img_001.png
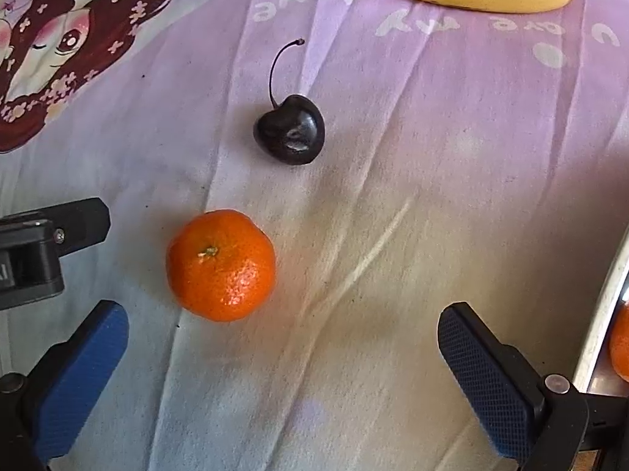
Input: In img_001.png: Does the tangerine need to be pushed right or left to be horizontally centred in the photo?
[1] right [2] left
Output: 1
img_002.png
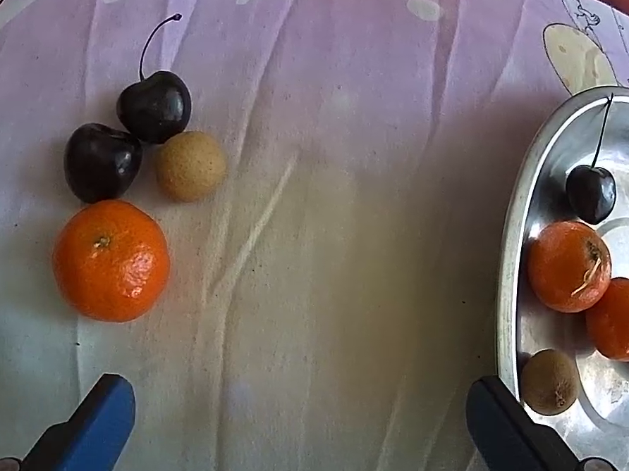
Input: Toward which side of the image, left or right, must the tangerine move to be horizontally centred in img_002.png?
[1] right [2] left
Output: 1
